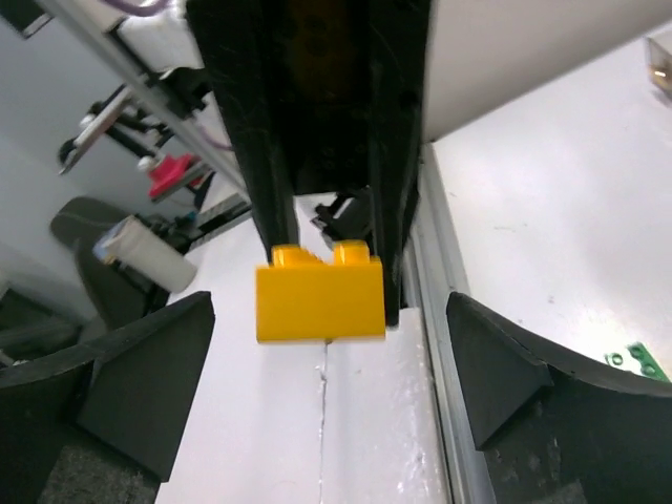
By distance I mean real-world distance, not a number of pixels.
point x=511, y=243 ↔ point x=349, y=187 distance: 0.380 m
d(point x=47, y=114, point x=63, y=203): 0.553 m
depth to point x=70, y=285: 2.536 m
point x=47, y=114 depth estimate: 2.208 m
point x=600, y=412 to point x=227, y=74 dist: 0.141 m
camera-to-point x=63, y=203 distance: 2.513 m
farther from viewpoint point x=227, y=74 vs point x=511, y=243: point x=511, y=243
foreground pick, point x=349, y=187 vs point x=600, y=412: point x=600, y=412
